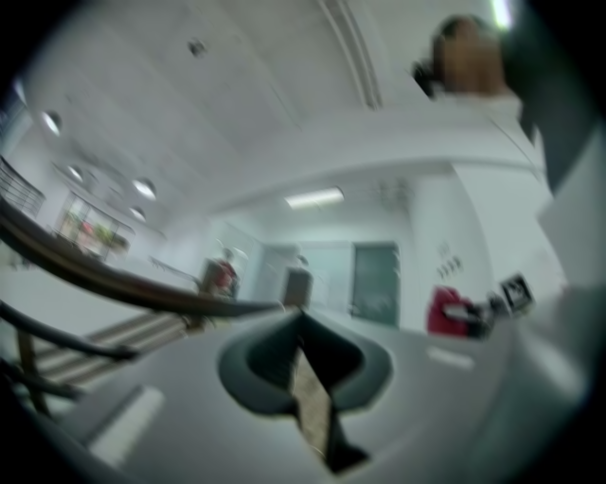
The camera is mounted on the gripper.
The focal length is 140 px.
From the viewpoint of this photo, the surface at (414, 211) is 1.9 m away.
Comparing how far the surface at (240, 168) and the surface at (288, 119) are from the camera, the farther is the surface at (240, 168).
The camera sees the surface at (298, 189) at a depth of 1.4 m.
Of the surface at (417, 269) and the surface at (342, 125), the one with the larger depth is the surface at (417, 269).
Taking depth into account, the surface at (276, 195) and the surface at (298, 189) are 0.3 m apart.
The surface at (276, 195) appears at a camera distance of 1.5 m.
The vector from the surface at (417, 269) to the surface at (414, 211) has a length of 0.9 m.
